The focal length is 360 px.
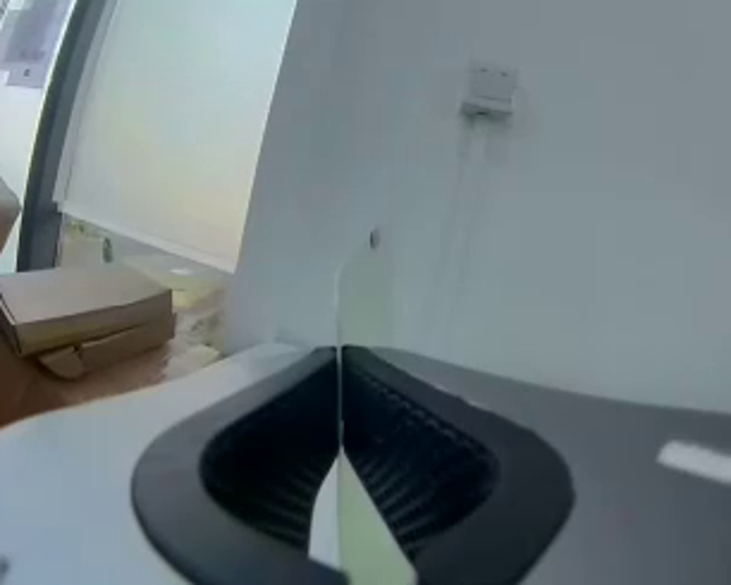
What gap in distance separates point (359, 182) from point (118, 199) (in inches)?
36.14

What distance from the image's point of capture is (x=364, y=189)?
58.3 centimetres

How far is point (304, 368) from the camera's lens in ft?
0.350

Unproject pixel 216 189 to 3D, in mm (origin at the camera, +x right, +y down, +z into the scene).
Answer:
(-436, -281, 959)

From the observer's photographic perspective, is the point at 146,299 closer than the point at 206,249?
Yes

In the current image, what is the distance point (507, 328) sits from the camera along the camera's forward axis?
61.4cm

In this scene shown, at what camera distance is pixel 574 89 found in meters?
0.509

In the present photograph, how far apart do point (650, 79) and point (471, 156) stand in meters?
0.388

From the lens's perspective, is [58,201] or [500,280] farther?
[58,201]

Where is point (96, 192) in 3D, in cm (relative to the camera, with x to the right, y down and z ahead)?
(-92.3, -28.6, 101.3)

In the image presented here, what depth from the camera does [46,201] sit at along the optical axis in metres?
0.988

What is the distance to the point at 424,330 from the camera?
0.629 m

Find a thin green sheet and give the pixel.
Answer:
(357, 526)

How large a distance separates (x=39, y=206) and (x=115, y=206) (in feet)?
1.069

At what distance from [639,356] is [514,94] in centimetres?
52.2

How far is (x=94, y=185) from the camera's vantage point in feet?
3.309

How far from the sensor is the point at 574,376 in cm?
62.0

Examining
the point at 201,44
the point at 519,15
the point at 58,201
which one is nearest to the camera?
the point at 519,15
